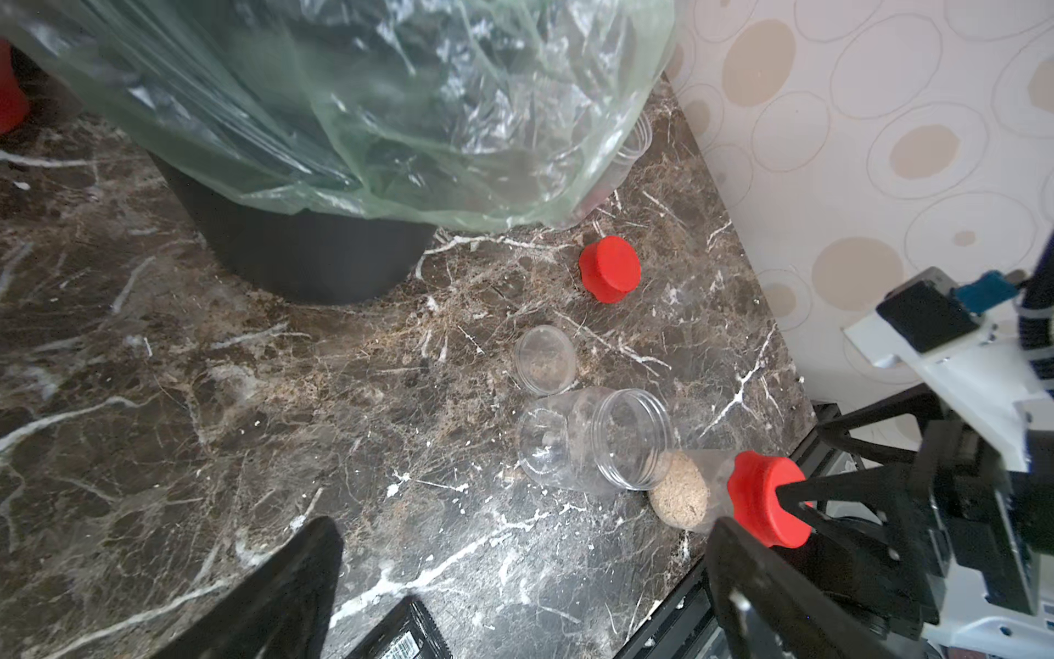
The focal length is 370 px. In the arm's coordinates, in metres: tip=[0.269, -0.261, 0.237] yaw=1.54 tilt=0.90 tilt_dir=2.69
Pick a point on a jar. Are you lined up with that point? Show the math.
Jar: at (594, 435)
Spot straight below the gripper: (390, 490)
Error right in the picture ≈ 0.105 m
Error up in the picture ≈ 0.033 m
Picture right, in the arm's axes = (cos(yaw), sin(yaw)) = (cos(1.54), sin(1.54)) = (0.031, 1.000)
Picture up, in the arm's axes = (-sin(yaw), cos(yaw)) = (-1.000, 0.031)
Move = error right · picture right + error up · picture up = 0.105 · (0.031, 1.000) + 0.033 · (-1.000, 0.031) = (-0.030, 0.106) m
Goal = tip + move = (0.269, -0.261) + (-0.030, 0.106) = (0.239, -0.155) m
Distance to move = √((-0.030)² + 0.106²) = 0.110 m
Lined up (within 0.02 m)? 0.110 ≥ 0.02, so no
